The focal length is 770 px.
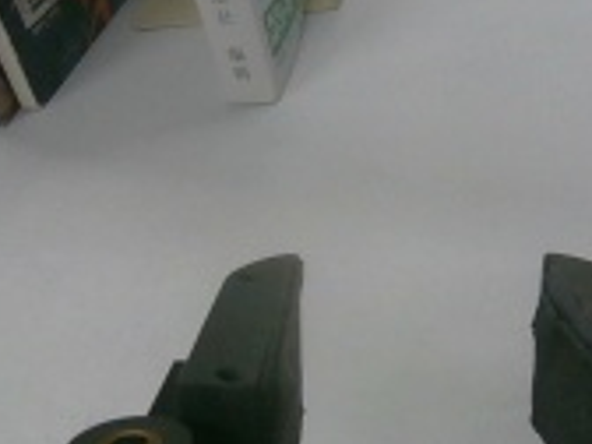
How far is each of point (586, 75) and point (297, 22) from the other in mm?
91

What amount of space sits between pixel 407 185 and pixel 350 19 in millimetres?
88

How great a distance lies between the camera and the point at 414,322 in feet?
0.54

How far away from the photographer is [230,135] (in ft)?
0.76

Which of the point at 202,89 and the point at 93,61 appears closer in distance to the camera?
the point at 202,89

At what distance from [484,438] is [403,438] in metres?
0.02

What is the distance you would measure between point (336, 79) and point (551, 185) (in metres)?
0.08

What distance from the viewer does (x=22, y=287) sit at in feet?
0.69

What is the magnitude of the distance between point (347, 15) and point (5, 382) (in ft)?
0.52

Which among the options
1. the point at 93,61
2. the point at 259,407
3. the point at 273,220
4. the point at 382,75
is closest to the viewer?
the point at 259,407

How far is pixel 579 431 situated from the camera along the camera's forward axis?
0.270 feet

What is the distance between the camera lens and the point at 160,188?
22.3 centimetres

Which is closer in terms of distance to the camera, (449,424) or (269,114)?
(449,424)

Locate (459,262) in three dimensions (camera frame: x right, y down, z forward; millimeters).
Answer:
(37, 9, 172)

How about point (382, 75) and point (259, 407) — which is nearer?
point (259, 407)

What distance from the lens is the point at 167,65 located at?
0.27 meters

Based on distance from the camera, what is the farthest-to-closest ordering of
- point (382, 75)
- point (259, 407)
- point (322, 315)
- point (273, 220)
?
point (382, 75) → point (273, 220) → point (322, 315) → point (259, 407)

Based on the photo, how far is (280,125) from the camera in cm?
22.9

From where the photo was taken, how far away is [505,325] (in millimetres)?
156

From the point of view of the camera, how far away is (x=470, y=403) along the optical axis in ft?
0.48

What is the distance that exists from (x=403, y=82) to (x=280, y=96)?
0.124 feet

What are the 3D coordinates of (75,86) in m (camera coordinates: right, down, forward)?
(-0.077, -0.048, 0.281)

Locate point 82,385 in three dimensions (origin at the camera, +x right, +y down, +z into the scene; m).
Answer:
(-0.049, 0.038, 0.178)
